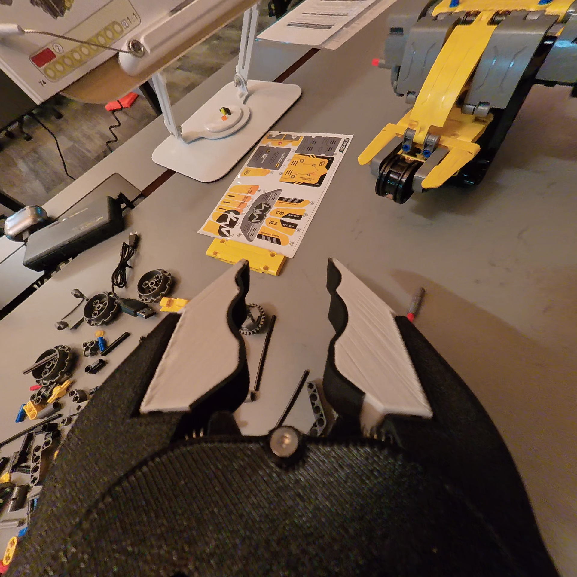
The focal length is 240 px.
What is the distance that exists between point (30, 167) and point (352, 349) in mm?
3441

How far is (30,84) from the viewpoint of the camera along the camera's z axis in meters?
0.188

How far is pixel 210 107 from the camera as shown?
1.369ft

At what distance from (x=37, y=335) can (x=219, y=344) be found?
33.3 centimetres

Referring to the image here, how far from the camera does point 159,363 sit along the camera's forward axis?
7.4 cm

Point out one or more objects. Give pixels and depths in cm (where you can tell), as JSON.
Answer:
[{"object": "grey table", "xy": [437, 281], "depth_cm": 20.3}, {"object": "black gear", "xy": [254, 318], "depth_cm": 20.9}, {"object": "flat yellow panel", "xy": [246, 256]}, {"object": "sticker sheet", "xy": [278, 190], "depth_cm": 29.4}, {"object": "thin black axle", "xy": [264, 352], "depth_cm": 20.7}, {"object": "red-tipped pin", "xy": [415, 304], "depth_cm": 19.2}]

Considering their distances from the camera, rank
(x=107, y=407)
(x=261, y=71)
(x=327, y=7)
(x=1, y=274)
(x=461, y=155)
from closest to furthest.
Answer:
(x=107, y=407) < (x=461, y=155) < (x=1, y=274) < (x=261, y=71) < (x=327, y=7)

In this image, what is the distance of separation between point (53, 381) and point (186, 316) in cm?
25.1

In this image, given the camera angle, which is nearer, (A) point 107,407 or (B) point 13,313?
(A) point 107,407

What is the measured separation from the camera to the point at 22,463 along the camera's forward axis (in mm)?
213

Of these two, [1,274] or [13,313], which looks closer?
[13,313]

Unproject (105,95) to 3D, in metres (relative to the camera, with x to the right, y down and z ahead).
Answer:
(-0.164, -0.173, 0.217)

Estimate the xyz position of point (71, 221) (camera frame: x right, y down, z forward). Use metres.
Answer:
(-0.294, -0.091, 0.328)

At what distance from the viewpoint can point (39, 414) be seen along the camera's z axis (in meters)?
0.222

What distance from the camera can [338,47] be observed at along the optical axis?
16.26 inches

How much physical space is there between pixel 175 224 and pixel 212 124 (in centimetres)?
18.1

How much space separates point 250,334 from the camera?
209 mm

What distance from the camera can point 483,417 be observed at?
0.199 feet
